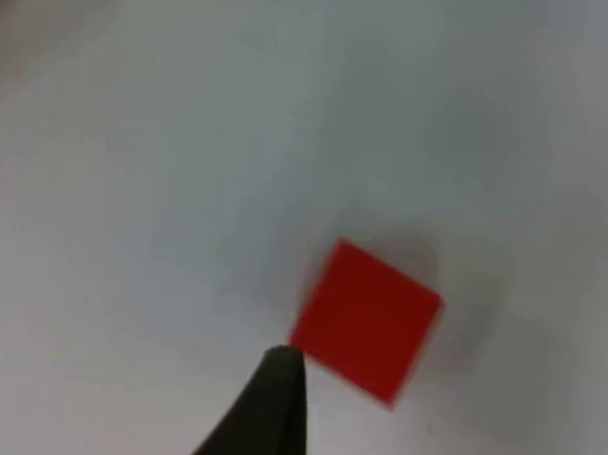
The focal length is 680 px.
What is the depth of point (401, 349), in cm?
27.4
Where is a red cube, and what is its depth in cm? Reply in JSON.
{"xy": [367, 317], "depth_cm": 27.6}
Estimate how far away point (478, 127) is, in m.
0.340
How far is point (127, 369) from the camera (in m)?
0.324
